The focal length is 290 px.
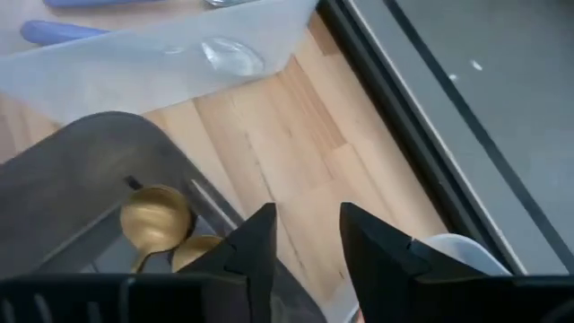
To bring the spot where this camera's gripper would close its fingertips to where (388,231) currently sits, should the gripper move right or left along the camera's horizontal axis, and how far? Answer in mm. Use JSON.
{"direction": "right", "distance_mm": 18}

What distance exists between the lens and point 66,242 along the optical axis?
17.3cm

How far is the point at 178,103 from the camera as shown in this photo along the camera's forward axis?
0.696 ft

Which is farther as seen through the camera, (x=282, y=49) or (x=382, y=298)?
(x=282, y=49)

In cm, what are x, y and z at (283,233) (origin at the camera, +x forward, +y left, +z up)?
(19.6, 0.0, -4.8)

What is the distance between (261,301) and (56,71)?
13.9 centimetres

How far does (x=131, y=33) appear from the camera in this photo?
0.132m

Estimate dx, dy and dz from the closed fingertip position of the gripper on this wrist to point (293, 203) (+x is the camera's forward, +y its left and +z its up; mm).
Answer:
(94, 4, -10)

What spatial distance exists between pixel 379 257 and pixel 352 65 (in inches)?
8.10

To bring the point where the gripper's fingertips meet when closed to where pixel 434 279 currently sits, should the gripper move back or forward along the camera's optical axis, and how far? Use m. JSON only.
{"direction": "back", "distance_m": 0.053}

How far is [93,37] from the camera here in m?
0.127

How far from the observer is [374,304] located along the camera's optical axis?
0.256 ft

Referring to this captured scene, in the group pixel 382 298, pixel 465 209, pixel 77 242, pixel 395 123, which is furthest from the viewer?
pixel 395 123

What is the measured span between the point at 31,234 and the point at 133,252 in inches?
2.34

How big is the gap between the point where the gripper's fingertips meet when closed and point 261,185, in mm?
99

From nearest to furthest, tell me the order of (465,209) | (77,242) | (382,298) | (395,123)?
1. (382,298)
2. (77,242)
3. (465,209)
4. (395,123)

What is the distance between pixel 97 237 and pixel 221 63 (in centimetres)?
13.1

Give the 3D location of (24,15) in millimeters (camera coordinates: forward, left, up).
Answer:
(217, 194, 110)

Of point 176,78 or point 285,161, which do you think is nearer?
point 176,78

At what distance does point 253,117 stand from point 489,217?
183mm

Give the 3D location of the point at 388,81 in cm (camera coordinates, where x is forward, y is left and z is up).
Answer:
(23.0, -8.3, 6.4)

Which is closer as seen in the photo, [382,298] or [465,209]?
[382,298]

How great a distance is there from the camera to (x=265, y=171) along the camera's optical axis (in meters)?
0.208

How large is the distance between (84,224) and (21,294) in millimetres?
170

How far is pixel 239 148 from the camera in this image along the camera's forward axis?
210 millimetres

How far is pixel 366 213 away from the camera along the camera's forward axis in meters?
0.095

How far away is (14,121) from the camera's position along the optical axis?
0.191 m
